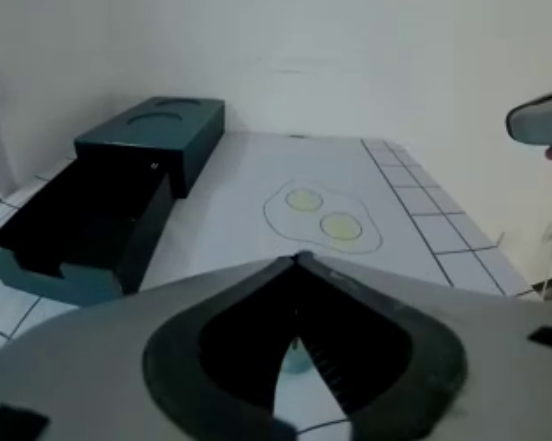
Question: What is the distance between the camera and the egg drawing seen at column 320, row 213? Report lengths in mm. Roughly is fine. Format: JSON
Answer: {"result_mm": 312}

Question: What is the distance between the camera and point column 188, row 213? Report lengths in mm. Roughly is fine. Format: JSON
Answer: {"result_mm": 297}

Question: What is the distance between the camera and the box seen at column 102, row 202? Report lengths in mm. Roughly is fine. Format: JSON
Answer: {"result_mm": 296}

